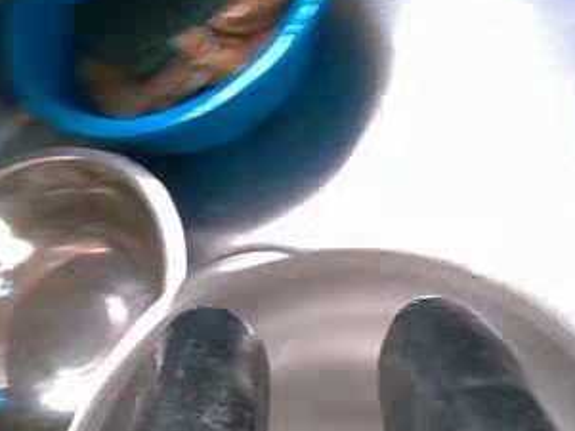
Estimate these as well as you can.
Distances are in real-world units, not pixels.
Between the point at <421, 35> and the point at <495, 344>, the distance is 28cm.
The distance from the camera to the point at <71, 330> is 33cm.
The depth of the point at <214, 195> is 33cm.
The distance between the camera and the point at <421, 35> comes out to 34cm.
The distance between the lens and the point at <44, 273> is 34cm.
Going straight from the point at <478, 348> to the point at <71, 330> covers 27cm.
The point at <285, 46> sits 31cm from the camera.
